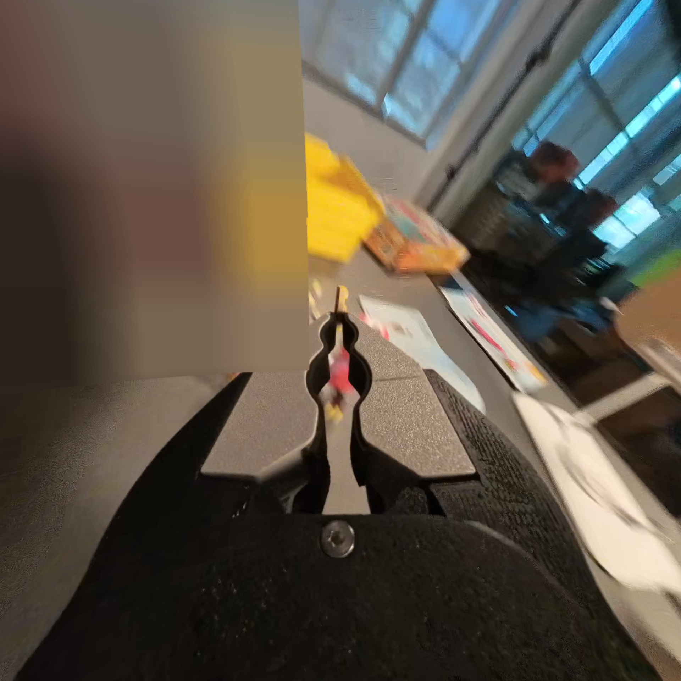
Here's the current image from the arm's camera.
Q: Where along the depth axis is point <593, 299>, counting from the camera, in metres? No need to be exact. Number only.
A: 4.0
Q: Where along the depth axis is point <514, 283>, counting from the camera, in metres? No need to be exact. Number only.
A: 3.8
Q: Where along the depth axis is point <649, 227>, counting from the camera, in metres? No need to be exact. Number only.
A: 4.3
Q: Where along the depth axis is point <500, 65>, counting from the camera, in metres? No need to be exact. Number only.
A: 2.8
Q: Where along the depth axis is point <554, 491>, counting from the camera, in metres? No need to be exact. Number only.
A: 0.3
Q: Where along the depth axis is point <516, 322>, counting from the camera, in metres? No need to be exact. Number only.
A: 3.1
